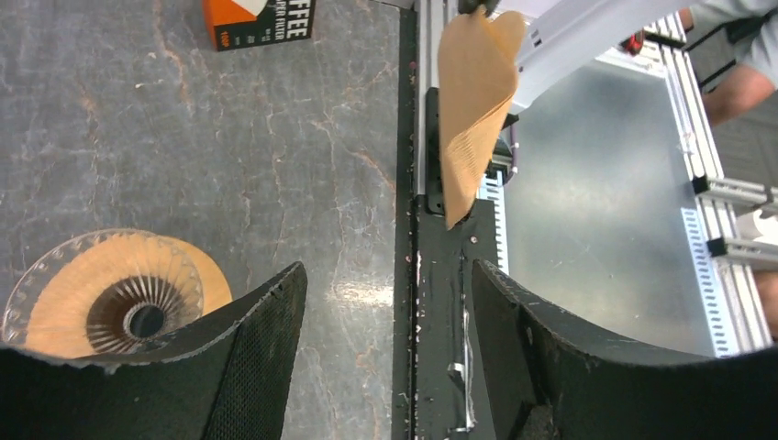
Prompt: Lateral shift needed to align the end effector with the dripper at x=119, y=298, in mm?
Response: Left by 190 millimetres.

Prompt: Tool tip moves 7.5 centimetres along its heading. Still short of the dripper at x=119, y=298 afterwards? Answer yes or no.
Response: No.

